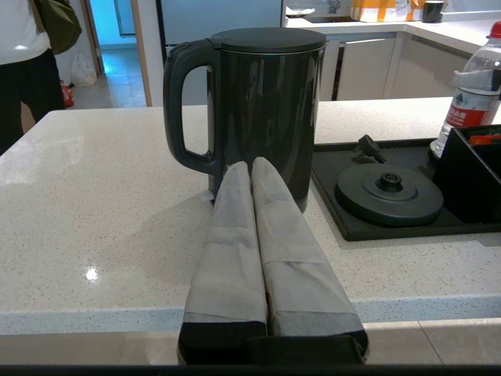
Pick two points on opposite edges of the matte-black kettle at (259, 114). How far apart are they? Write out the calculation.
Actual size: about 17.3 cm
Edges: (163, 103), (315, 121)
Apparent size = sqrt((315 - 163)^2 + (121 - 103)^2) = 153 px
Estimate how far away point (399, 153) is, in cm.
61.3
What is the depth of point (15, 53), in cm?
138.3
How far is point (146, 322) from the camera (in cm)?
36.5
